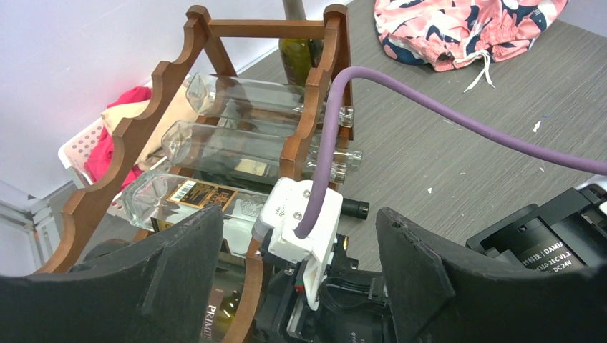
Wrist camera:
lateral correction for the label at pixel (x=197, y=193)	Left.
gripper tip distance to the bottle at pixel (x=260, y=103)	0.343 m.
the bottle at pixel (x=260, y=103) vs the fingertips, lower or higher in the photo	Higher.
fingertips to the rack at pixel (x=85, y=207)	0.275 m.
